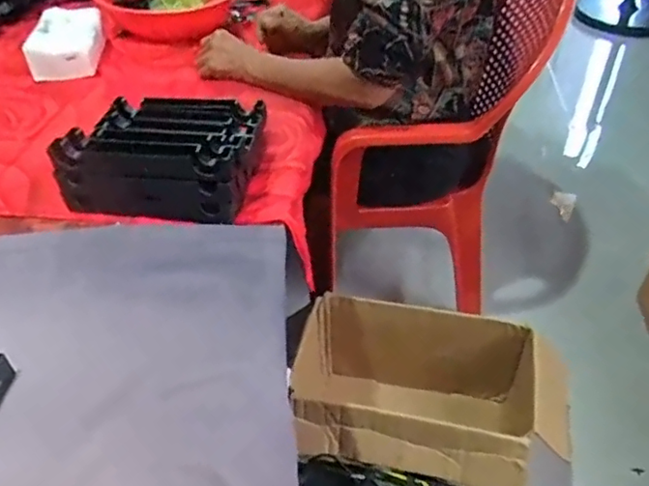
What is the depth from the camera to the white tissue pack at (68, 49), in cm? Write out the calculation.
Edge pixels: (22, 45), (105, 44)
Physical size across the view ≈ 13.6 cm
Apparent size = √((105 - 22)² + (45 - 44)²) = 83 px
Focal length ≈ 590 px
Distance = focal length × physical size / apparent size = 590 × 13.6 / 83 = 96.7 cm
